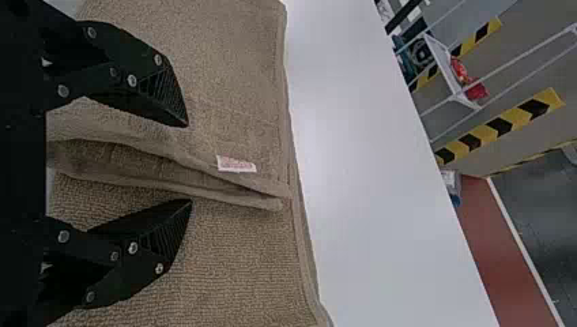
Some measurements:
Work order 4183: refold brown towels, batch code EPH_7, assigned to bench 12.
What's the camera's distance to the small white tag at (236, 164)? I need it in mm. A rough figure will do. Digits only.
216

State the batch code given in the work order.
The batch code is EPH_7.

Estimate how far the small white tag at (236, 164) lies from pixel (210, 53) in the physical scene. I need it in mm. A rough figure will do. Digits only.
110

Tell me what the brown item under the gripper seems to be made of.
It seems to be made of terry cloth.

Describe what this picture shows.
A black two-fingered gripper is poised over a folded brown towel on a white surface, with a workshop-like floor, railings and yellow-and-black striped markings in the background.

